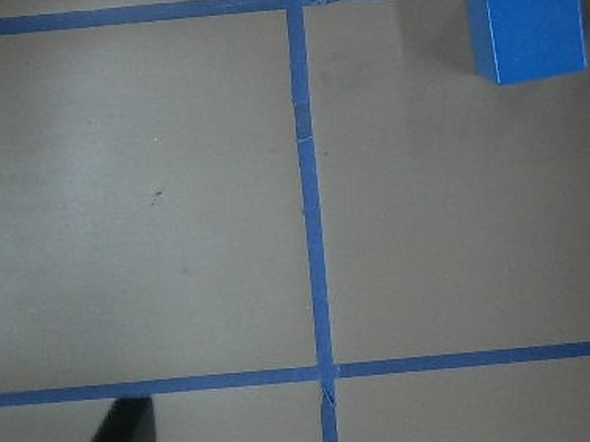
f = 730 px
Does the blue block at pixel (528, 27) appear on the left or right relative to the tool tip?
right

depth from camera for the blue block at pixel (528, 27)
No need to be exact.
about 38 centimeters

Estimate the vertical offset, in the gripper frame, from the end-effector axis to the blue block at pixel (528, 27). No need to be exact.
9 centimeters up

